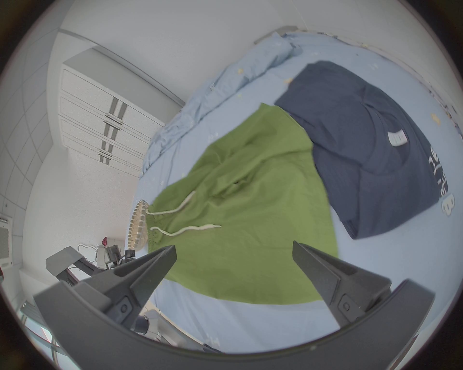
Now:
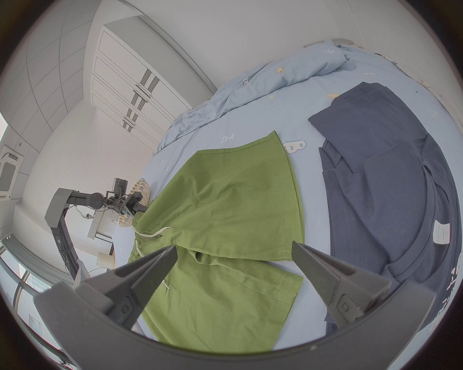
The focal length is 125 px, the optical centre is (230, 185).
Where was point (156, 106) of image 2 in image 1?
[129, 131]
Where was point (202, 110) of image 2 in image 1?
[179, 121]
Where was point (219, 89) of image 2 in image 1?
[188, 100]
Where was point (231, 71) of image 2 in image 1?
[192, 81]
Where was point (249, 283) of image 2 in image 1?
[275, 222]
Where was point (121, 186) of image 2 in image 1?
moved
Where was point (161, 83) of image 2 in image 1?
[130, 108]
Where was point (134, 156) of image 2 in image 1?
[119, 187]
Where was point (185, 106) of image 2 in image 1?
[158, 124]
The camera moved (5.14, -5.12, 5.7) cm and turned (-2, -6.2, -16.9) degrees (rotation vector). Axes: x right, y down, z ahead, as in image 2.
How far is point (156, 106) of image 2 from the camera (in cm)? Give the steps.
Same point in image 1: (129, 131)
Lens distortion: too large to triangulate
Depth by eye ≈ 120.7 cm
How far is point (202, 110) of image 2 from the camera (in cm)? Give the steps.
Same point in image 1: (179, 121)
Lens distortion: too large to triangulate
Depth by eye ≈ 64.5 cm
